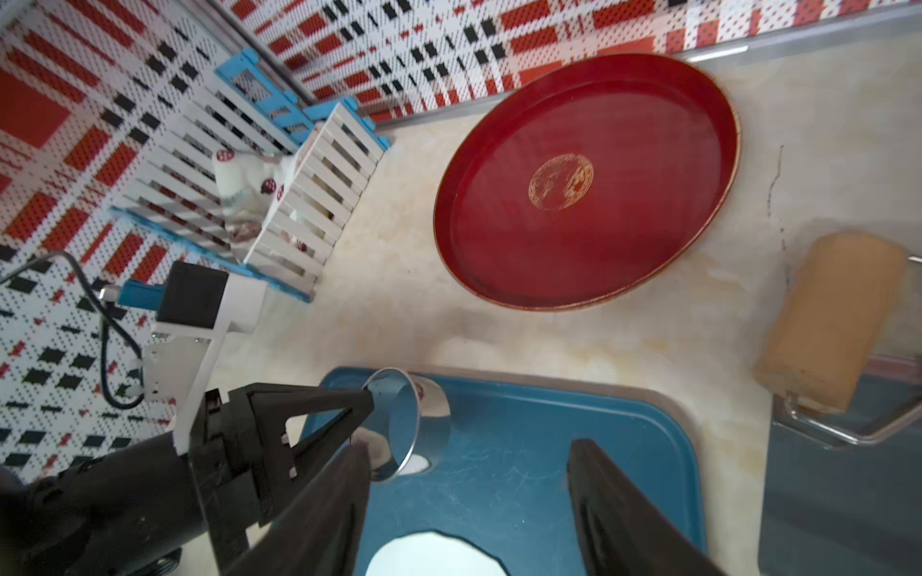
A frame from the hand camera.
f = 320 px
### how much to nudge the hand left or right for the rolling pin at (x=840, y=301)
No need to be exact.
right 21 cm

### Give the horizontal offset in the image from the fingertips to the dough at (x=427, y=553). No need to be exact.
left 3 cm

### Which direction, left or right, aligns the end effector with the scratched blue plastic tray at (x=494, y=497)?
right

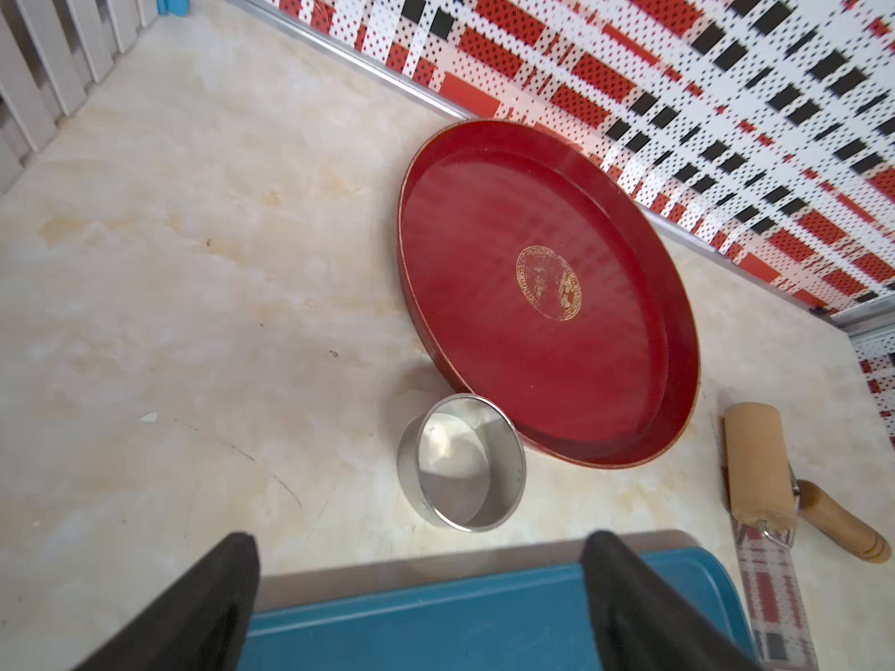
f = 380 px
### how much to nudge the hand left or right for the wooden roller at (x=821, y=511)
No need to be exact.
right 36 cm

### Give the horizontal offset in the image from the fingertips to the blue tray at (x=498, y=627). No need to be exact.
right 5 cm

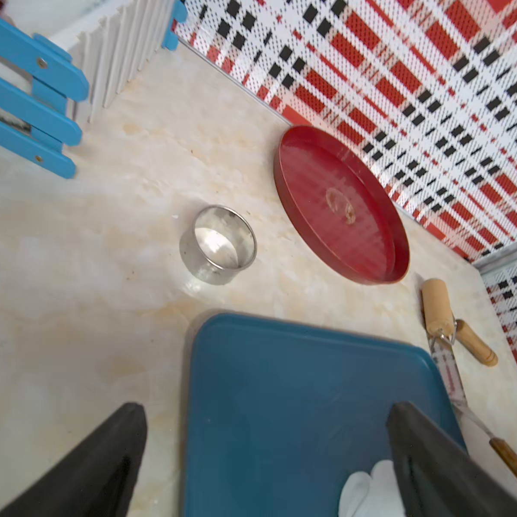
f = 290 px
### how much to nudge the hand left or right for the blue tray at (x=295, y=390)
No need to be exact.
right 3 cm

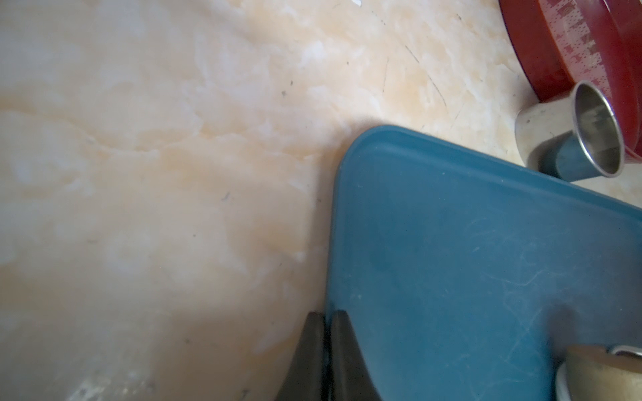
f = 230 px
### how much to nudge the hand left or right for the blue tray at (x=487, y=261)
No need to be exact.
right 10 cm

